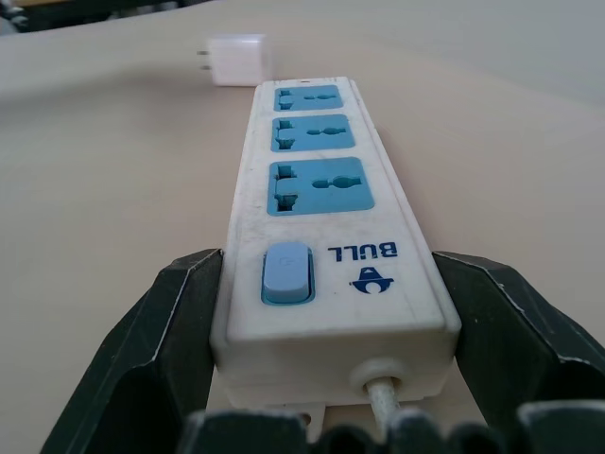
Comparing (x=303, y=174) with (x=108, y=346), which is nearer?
(x=108, y=346)

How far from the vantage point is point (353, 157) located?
0.434 ft

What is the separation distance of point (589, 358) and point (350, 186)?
0.075m

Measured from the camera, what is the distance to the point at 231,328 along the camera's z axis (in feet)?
0.254

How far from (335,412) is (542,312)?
0.060 m

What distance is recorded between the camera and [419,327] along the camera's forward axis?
75 mm

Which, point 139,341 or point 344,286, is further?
point 344,286

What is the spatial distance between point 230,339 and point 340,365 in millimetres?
24

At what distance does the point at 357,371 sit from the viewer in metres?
0.080

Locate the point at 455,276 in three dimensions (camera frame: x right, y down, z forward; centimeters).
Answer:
(3.5, 1.1, 8.3)

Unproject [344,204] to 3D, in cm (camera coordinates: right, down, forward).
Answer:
(1.4, -0.6, 10.9)

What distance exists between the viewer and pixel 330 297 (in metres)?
0.082

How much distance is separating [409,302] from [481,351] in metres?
0.016

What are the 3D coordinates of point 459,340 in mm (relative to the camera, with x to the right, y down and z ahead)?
(35, 24, 79)

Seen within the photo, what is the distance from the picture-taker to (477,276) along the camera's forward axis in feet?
0.244

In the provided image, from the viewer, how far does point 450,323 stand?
76 millimetres

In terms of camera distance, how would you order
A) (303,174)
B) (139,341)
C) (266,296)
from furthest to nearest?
(303,174), (266,296), (139,341)

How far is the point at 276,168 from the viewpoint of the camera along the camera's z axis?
127 millimetres

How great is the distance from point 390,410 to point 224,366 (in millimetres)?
36

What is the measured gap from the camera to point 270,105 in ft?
0.574

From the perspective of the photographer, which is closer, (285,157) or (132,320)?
(132,320)

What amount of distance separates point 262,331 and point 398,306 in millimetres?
29

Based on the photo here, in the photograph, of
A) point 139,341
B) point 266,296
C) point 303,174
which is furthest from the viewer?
point 303,174
